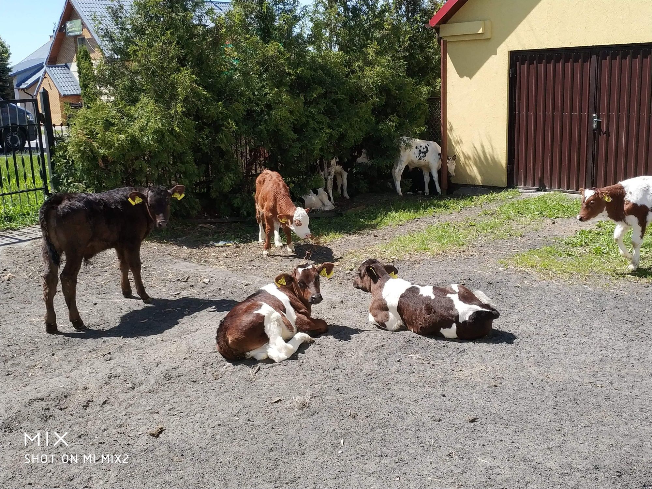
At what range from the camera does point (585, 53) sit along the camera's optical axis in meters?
12.3

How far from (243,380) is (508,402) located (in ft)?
6.83

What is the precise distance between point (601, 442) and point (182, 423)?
9.43ft

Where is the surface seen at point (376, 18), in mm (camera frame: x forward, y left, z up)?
(14961, -1145, 5101)

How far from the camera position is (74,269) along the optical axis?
276 inches

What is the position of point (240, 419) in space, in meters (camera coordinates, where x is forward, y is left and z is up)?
(4.82, 0.62, -1.27)

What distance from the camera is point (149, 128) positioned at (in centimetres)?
1079

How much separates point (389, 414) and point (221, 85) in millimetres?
8614

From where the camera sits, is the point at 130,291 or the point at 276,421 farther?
the point at 130,291

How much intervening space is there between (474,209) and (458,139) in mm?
2535

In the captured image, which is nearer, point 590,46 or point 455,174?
point 590,46

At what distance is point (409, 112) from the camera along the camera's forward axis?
14.9 metres

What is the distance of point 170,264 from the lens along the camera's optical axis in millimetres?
9453

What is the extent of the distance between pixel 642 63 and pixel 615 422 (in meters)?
9.06

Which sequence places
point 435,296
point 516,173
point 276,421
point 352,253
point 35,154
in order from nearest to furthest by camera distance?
1. point 276,421
2. point 435,296
3. point 352,253
4. point 516,173
5. point 35,154

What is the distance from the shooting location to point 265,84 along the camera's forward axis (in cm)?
1242

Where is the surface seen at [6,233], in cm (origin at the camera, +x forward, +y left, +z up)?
(1124, 542, 19)

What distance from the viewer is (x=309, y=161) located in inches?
513

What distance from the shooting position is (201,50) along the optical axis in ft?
38.7

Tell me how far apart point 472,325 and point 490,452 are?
6.16 feet

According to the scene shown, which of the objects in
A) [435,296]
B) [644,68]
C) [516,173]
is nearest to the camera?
[435,296]

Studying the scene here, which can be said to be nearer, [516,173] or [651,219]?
[651,219]

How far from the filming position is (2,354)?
20.8 feet
